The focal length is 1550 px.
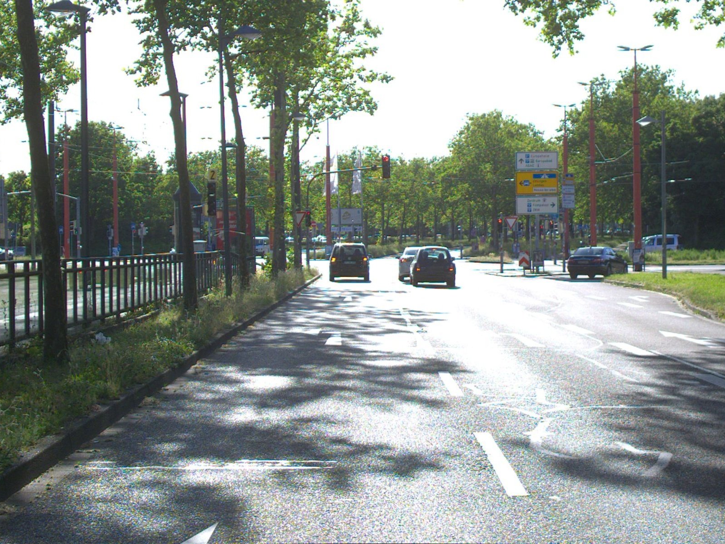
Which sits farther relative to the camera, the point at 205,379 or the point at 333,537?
the point at 205,379

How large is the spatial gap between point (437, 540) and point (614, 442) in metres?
4.23

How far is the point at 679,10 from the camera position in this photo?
4019 centimetres

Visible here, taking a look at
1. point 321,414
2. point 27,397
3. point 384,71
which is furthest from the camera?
point 384,71

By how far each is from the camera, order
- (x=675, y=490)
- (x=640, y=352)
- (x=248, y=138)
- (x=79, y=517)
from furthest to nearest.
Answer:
1. (x=248, y=138)
2. (x=640, y=352)
3. (x=675, y=490)
4. (x=79, y=517)

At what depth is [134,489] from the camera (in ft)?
31.9

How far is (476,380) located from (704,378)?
2757 millimetres

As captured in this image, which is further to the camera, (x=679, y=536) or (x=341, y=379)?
(x=341, y=379)

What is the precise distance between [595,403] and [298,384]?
3.50 metres

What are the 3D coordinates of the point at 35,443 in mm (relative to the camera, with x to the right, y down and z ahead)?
(-2145, 1114, 10189)

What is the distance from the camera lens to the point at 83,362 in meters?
15.8

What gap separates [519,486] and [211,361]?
9849mm

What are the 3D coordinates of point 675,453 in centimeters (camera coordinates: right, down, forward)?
(233, 134, 1153)

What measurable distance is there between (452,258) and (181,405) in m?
44.6

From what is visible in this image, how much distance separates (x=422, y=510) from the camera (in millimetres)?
9101

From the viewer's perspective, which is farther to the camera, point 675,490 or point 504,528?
point 675,490

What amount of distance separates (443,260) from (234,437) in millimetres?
46873

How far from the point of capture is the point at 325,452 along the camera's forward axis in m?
11.5

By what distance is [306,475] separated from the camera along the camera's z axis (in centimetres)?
1036

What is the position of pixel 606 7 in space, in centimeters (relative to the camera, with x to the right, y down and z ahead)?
(652, -702, 4140)

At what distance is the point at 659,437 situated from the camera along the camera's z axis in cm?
1255

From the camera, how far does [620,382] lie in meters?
17.5

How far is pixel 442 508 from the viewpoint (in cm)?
903
